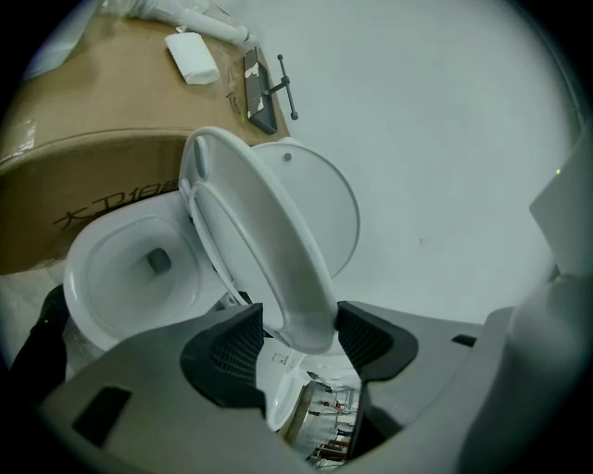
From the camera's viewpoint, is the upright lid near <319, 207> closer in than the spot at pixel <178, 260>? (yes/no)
yes
